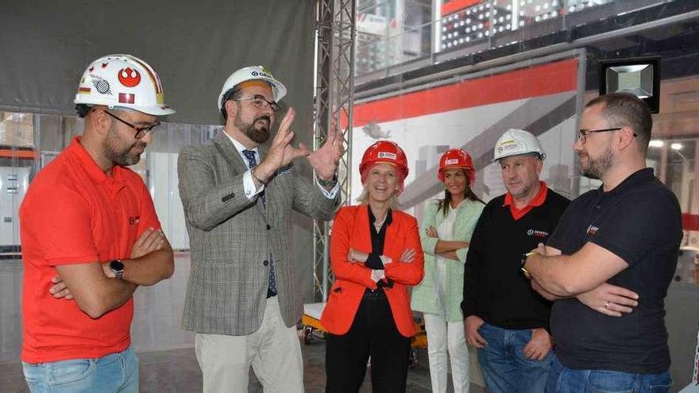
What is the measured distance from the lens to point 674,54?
12.7ft

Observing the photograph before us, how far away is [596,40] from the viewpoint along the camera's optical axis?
434 cm

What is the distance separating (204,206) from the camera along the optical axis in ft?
6.93

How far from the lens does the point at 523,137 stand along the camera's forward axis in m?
3.01

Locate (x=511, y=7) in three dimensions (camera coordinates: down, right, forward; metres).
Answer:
(-1.70, 1.45, 4.99)

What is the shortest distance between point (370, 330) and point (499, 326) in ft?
2.19

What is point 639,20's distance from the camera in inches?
159

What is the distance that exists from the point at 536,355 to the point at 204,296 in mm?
1591

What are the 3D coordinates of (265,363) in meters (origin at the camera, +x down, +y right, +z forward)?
(0.72, -0.36, 2.41)

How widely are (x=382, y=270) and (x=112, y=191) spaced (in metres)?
1.40

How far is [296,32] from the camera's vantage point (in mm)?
6570

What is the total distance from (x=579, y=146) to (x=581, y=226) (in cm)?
30

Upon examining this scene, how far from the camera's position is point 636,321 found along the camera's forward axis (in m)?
1.86

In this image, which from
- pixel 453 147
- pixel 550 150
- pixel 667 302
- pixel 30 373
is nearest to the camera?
pixel 30 373

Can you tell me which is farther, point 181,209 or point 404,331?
point 181,209

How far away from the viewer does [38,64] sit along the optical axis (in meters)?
5.46

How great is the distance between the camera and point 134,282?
73.1 inches

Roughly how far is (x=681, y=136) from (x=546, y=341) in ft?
6.89

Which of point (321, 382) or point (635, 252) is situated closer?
point (635, 252)

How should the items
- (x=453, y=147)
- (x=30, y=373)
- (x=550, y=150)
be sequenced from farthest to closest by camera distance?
1. (x=453, y=147)
2. (x=550, y=150)
3. (x=30, y=373)

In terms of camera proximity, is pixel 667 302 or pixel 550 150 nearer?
pixel 667 302

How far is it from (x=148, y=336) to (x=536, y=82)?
485 centimetres

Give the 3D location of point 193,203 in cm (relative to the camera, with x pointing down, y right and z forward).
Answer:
(3, -61, 218)
